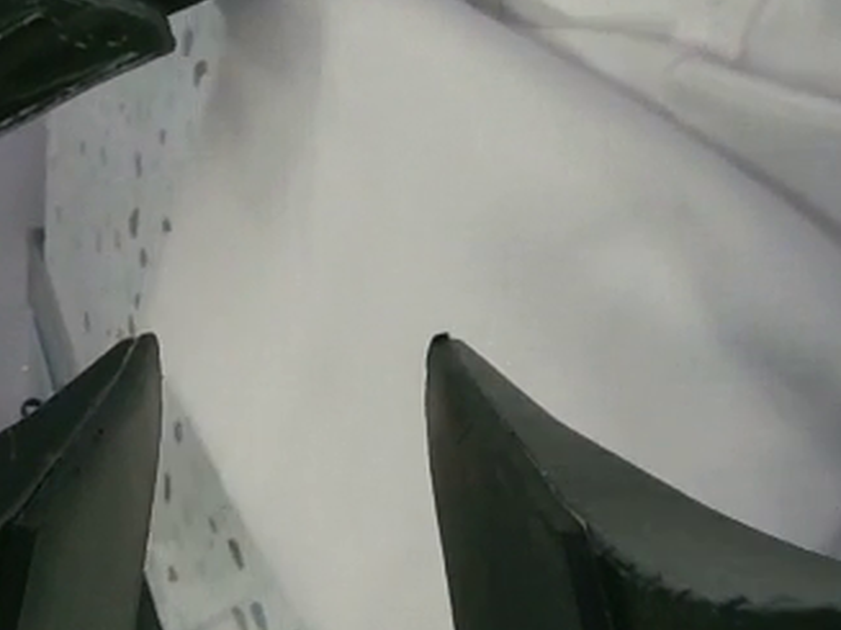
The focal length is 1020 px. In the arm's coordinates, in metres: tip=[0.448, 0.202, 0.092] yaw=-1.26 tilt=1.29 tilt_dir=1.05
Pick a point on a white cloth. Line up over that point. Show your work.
White cloth: at (757, 253)
Going straight down, the gripper lands at: (703, 321)
Gap right in the image ~ 0.012 m
Gap up in the image ~ 0.013 m
Image right, in the arm's axes = (cos(yaw), sin(yaw)) = (cos(-1.26), sin(-1.26)) = (0.306, -0.952)
Image up, in the arm's axes = (-sin(yaw), cos(yaw)) = (0.952, 0.306)
Move = gap right * image right + gap up * image up = 0.012 * (0.306, -0.952) + 0.013 * (0.952, 0.306) = (0.016, -0.007) m
Goal = tip + move = (0.448, 0.202) + (0.016, -0.007) = (0.464, 0.195) m
Distance to move = sqrt(0.016**2 + (-0.007)**2) = 0.017 m
Lined up to begin with (within 0.02 m)? 0.017 < 0.02, so yes
